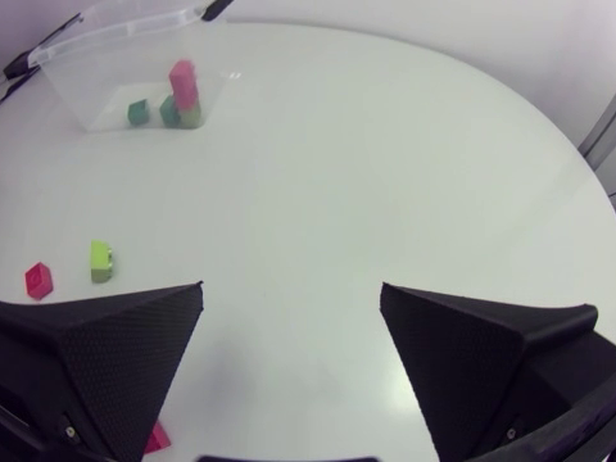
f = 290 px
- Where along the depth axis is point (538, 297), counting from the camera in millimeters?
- 267 mm.
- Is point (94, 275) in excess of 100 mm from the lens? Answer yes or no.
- Yes.
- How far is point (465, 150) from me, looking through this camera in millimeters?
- 374 mm.
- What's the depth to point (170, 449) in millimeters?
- 182 mm.
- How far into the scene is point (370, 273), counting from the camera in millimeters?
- 278 mm.
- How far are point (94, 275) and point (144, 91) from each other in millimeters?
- 232 mm.
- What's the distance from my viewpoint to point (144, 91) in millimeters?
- 298 mm.
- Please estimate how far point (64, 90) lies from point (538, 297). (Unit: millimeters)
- 692 mm.
